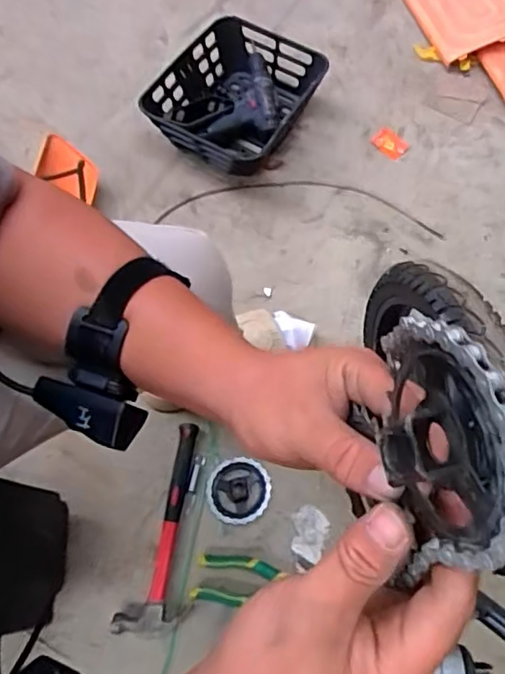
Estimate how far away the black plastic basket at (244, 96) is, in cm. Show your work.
Edge pixels: (266, 29), (189, 154)
True span: about 29.5 cm
Span in pixels = sqrt((266 - 189)^2 + (154 - 29)^2) = 147 px
Focal length: about 580 px
Depth = focal length * true span / span in pixels = 580 * 29.5 / 147 = 116.4 cm
